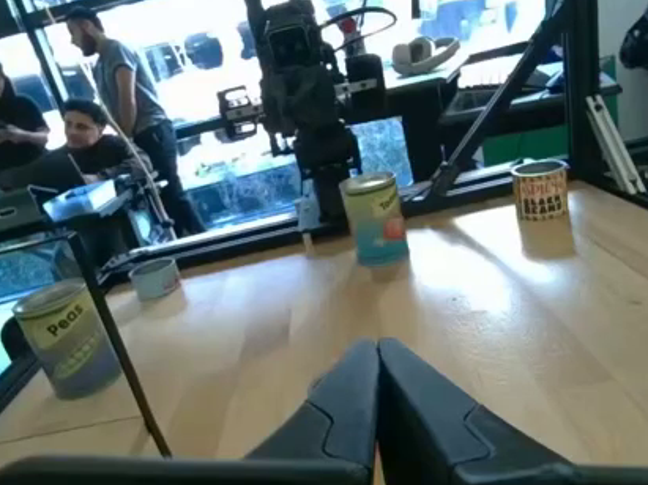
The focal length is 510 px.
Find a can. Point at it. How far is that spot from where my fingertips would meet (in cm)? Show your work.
Where the fingertips would meet: pixel (371, 360), depth ≈ 11.0 cm
Can: pixel (55, 312), depth ≈ 45.7 cm
Forward = object depth - fingertip depth = 45.7 - 11.0 = 34.7 cm
Right of the fingertips ≈ -25.2 cm
Down from the fingertips ≈ 1.8 cm
Straight-line distance = sqrt(forward^2 + right^2 + down^2) = sqrt(34.7^2 + (-25.2)^2 + 1.8^2) = 42.9 cm
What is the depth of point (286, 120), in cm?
55.0
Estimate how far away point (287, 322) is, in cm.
52.7
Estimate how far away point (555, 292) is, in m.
0.461
